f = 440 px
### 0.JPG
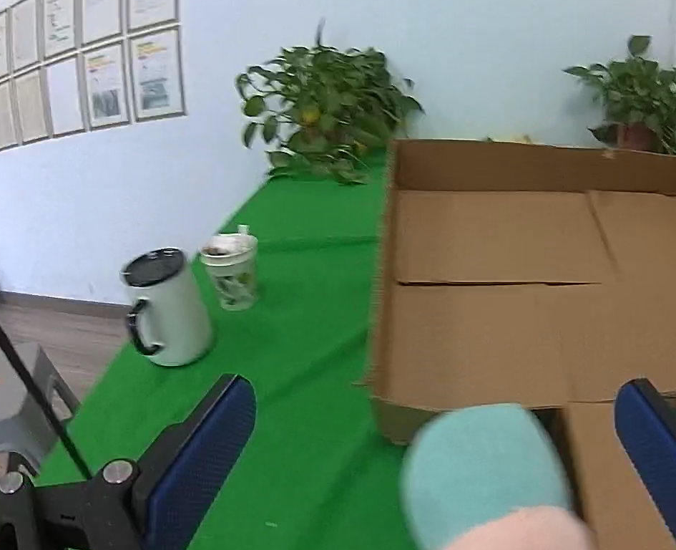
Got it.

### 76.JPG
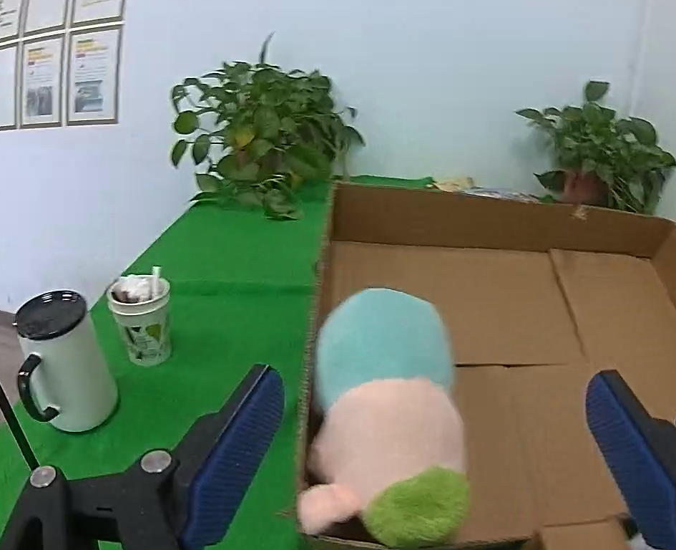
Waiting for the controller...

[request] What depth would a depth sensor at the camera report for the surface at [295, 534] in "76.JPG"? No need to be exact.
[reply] 288 mm
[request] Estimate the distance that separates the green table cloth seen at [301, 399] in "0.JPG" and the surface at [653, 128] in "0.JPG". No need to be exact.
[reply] 1041 mm
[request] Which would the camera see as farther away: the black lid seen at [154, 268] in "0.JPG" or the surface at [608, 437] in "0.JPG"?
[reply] the black lid seen at [154, 268] in "0.JPG"
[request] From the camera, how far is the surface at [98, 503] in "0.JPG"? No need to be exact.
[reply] 60 mm
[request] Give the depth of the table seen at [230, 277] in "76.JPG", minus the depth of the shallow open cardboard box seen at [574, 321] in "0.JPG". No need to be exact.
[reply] 266 mm
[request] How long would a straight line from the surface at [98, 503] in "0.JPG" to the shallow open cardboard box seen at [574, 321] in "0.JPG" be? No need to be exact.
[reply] 413 mm
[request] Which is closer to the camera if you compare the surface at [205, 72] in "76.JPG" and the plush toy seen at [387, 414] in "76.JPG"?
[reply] the plush toy seen at [387, 414] in "76.JPG"
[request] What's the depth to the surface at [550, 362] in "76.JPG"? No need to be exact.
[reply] 371 mm
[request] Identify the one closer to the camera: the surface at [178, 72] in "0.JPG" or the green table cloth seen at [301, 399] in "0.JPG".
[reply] the green table cloth seen at [301, 399] in "0.JPG"
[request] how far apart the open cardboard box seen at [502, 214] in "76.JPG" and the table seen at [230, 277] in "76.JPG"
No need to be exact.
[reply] 395 mm
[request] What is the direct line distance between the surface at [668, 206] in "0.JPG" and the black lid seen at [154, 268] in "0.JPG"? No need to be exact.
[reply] 659 mm
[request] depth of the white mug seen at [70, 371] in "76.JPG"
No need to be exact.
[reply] 323 mm
